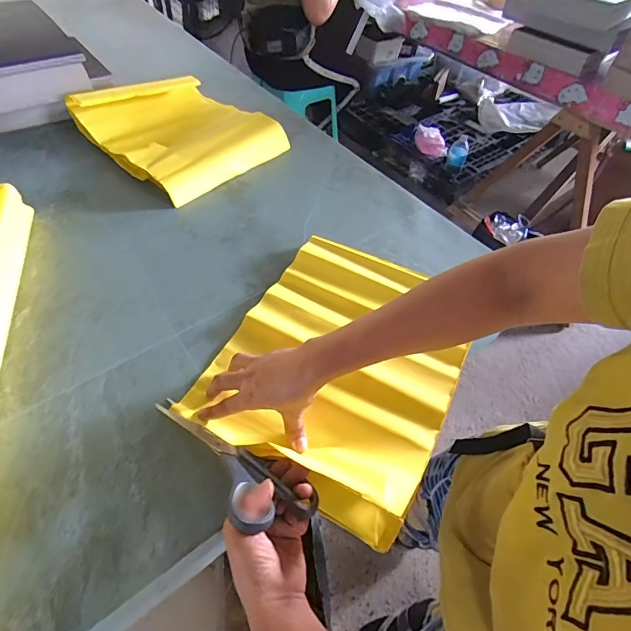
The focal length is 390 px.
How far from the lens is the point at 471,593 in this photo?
391mm

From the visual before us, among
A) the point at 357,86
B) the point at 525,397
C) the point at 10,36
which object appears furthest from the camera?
the point at 357,86

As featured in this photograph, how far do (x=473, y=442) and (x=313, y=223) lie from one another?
422mm

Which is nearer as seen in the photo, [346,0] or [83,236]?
[83,236]

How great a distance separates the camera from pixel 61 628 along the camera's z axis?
0.341 meters

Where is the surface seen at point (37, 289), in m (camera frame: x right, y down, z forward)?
(-0.382, -0.036, 0.559)

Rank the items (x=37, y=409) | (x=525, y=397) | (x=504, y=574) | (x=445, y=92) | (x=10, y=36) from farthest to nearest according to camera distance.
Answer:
(x=445, y=92), (x=525, y=397), (x=10, y=36), (x=37, y=409), (x=504, y=574)

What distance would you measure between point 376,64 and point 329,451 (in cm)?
238.2

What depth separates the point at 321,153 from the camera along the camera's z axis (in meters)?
0.811

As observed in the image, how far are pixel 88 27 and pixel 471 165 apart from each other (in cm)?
164.2

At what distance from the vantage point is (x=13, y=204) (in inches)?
24.51

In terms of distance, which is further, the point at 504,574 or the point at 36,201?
the point at 36,201

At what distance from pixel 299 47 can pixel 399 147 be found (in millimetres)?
752

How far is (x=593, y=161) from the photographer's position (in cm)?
172.7

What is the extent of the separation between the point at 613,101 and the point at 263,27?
117.7cm

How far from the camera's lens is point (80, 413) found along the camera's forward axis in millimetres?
453

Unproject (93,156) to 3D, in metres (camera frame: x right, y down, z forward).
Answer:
(-0.424, -0.305, 0.765)

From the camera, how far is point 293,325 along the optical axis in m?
0.513

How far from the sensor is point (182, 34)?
48.71 inches

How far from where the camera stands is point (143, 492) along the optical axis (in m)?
0.403

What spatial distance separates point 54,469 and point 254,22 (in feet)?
5.108

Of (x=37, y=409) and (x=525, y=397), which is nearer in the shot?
(x=37, y=409)

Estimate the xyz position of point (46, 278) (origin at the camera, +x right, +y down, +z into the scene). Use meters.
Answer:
(-0.378, -0.052, 0.570)
